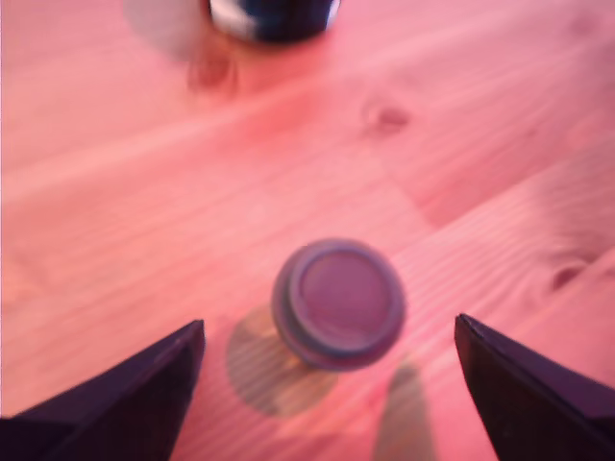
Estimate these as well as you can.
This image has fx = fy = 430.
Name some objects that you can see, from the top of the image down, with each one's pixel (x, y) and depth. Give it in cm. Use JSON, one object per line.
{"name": "dark cylindrical container", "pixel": [282, 21], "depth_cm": 19.4}
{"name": "purple round bottle cap", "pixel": [338, 303], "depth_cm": 10.8}

